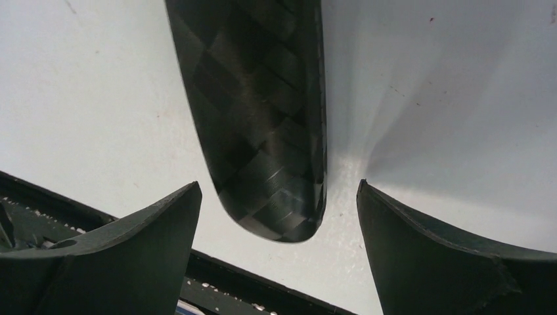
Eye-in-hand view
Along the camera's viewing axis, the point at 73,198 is 259mm out.
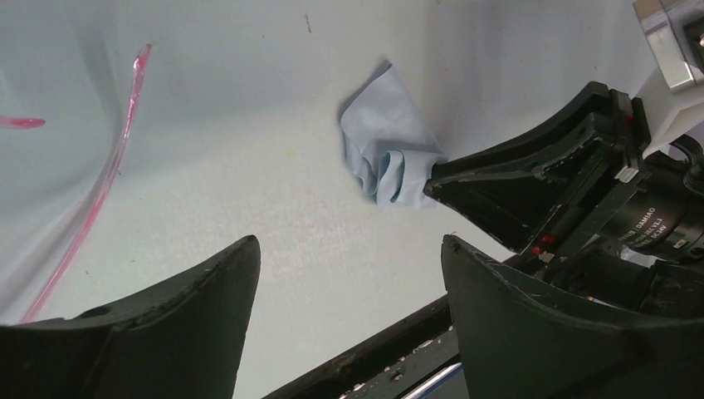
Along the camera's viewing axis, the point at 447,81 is 274mm out.
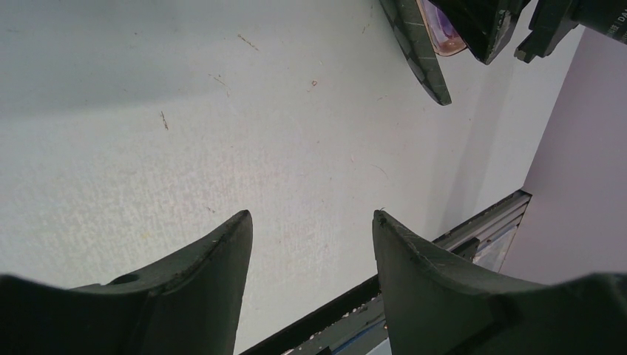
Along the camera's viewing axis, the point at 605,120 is 542mm out.
